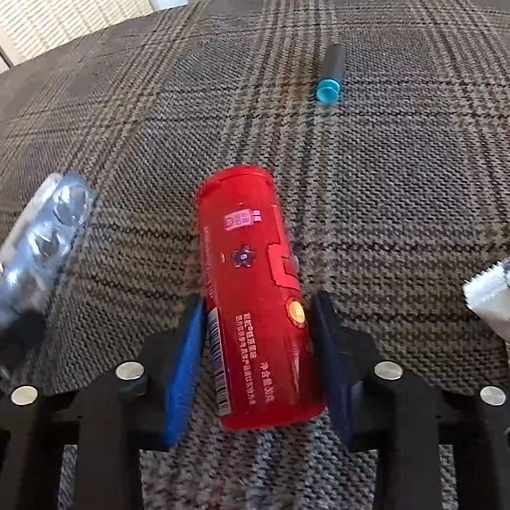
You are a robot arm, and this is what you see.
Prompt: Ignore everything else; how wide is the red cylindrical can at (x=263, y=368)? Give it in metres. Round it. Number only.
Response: 0.03

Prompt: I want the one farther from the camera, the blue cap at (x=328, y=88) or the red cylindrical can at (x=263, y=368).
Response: blue cap

